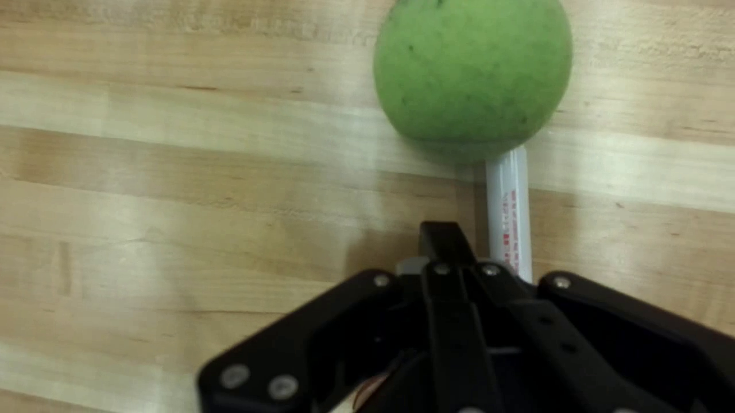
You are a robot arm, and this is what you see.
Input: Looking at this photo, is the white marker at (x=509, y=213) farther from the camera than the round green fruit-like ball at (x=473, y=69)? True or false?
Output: True
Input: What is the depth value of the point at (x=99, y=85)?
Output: 19.8 cm
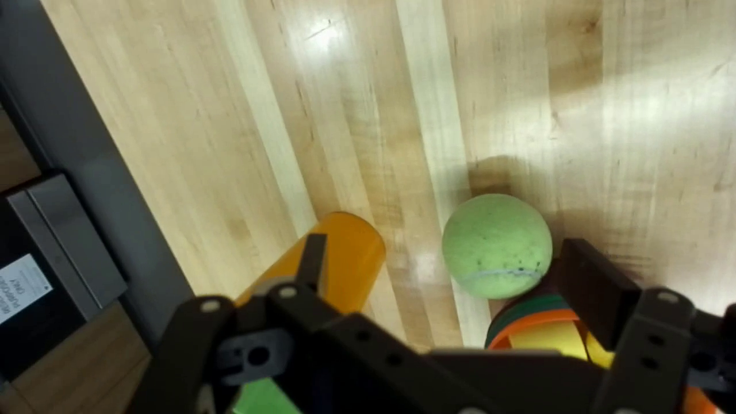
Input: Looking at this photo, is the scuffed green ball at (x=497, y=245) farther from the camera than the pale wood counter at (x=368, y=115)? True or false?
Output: False
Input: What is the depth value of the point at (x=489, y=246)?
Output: 23.8 cm
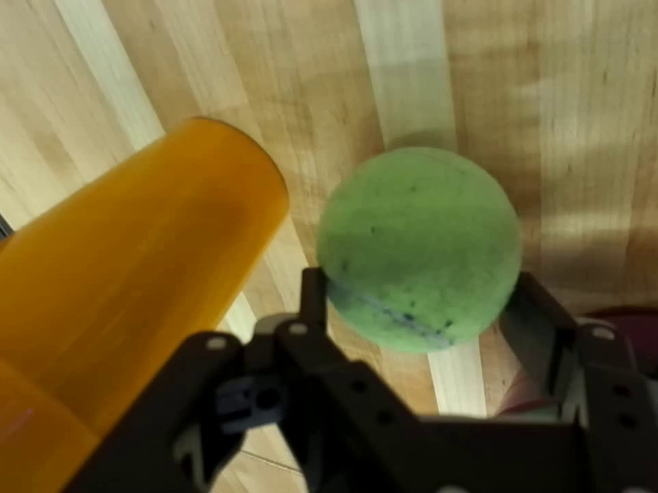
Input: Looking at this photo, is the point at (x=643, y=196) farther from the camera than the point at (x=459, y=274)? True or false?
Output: True
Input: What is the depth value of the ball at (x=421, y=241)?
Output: 13.1 cm
